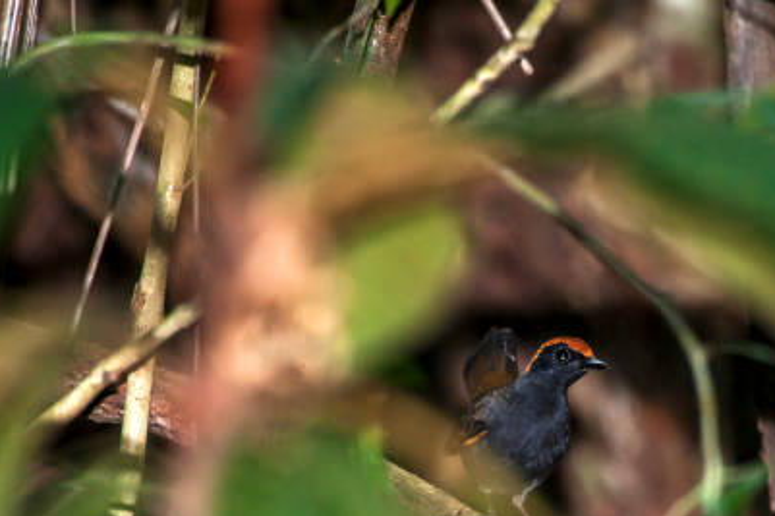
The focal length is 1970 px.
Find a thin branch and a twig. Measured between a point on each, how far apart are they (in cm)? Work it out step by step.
Thin branch: at (120, 178), depth ≈ 106.1 cm
Twig: at (702, 393), depth ≈ 82.4 cm
Gap in the image plane ≈ 31.4 cm
Depth gap = 106.1 - 82.4 = 23.7 cm
Total distance = √(gap in the image plane² + depth gap²) = √(31.4² + 23.7²) = 39.3 cm
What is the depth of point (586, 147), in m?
0.562
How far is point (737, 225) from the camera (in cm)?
55.4
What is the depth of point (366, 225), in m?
0.606
